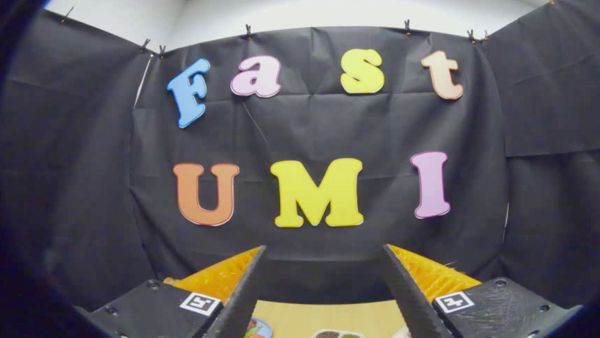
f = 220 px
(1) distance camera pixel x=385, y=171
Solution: 79.6cm.
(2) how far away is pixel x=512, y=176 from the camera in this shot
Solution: Around 65.6cm.
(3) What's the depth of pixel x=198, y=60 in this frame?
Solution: 86.2cm or so.
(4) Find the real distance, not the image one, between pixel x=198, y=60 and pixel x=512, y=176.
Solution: The distance is about 158.7cm.
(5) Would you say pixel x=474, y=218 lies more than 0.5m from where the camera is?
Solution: yes
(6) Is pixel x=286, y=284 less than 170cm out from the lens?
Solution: yes
